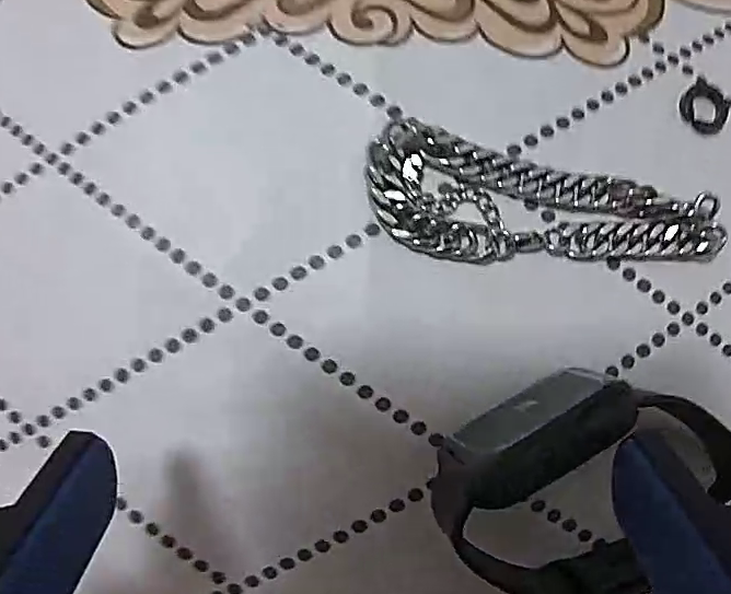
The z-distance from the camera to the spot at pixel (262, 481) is 147 mm.
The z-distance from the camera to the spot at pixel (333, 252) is 151 mm.
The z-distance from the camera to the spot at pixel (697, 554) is 84 mm.
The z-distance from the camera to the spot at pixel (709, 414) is 144 mm.
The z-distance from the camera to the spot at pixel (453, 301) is 151 mm.
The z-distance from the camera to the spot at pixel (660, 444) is 108 mm.
